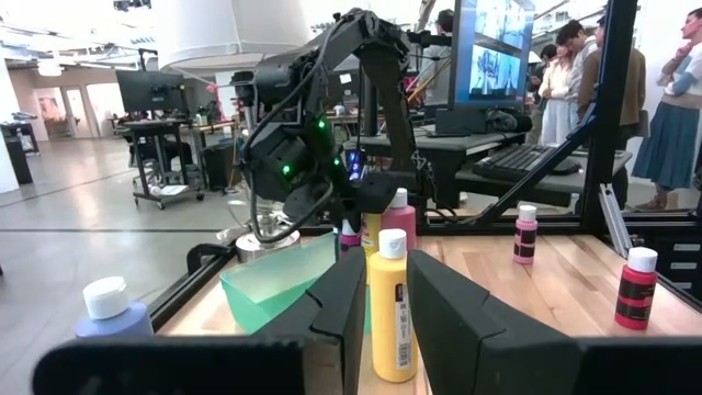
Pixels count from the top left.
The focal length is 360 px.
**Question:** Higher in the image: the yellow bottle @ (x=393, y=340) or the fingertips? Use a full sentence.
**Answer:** In the image, the fingertips appear higher than the yellow bottle @ (x=393, y=340).

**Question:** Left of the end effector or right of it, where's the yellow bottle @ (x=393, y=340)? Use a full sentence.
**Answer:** To bring the tool in line with the yellow bottle @ (x=393, y=340), nudge it right.

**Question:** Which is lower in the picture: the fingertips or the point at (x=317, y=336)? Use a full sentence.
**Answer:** In the picture, the point at (x=317, y=336) appears lower than the fingertips.

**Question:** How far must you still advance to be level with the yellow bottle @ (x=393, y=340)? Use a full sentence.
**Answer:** Moving straight along its axis, the tool tip reaches the level of the yellow bottle @ (x=393, y=340) after 7.7 inches.

